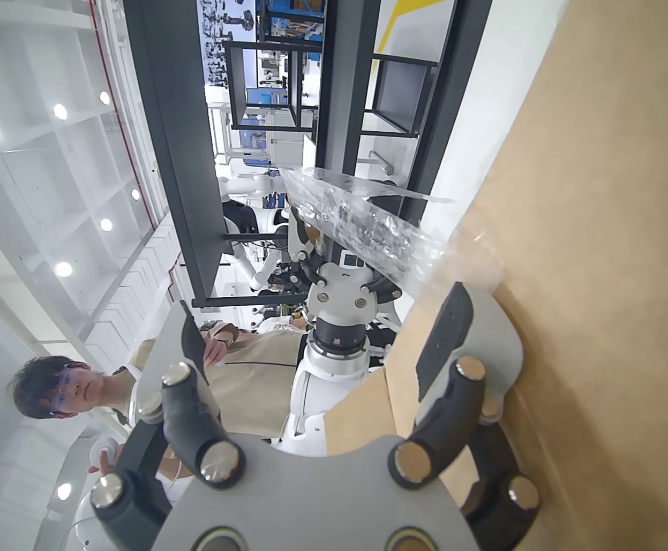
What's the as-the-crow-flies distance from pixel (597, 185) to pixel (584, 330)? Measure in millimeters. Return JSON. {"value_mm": 41}
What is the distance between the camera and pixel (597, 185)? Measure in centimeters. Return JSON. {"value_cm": 6.7}
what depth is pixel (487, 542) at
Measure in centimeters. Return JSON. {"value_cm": 5.5}
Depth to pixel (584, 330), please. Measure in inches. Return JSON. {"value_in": 2.8}
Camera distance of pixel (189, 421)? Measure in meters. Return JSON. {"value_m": 0.065}
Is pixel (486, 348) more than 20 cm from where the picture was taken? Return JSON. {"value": false}
